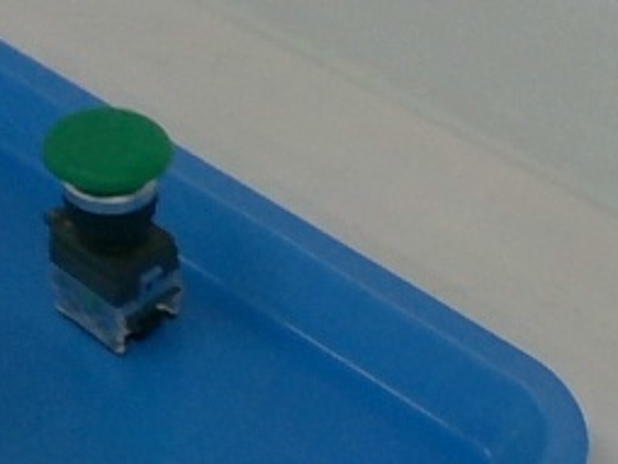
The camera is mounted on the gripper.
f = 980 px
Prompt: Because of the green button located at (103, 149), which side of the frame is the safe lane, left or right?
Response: right

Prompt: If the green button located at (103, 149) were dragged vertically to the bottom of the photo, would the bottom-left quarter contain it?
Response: yes

